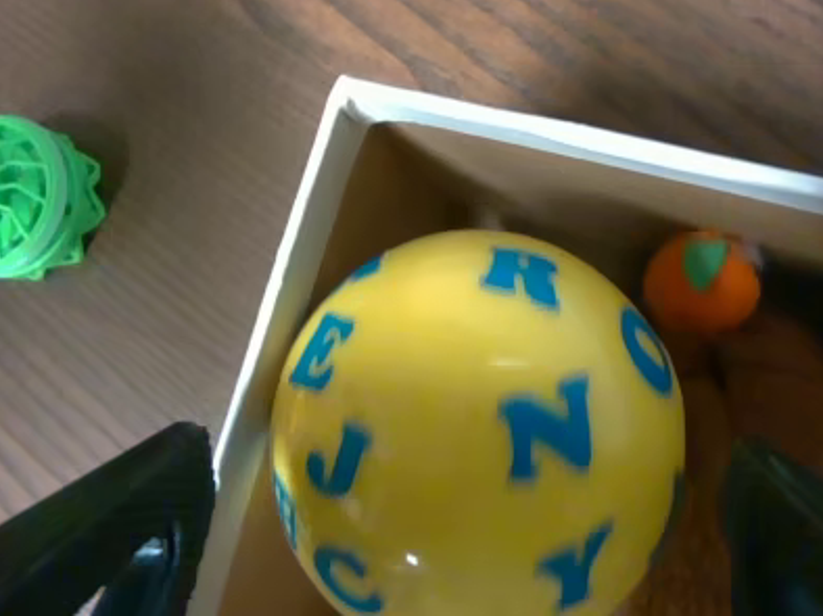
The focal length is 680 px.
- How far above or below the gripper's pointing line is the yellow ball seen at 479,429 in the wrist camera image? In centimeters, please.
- Around 1.5 cm up, I think.
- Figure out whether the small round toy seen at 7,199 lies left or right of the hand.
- Left!
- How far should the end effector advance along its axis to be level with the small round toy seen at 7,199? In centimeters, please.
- 11.7 cm from the fingertips.
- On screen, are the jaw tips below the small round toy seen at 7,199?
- Yes.
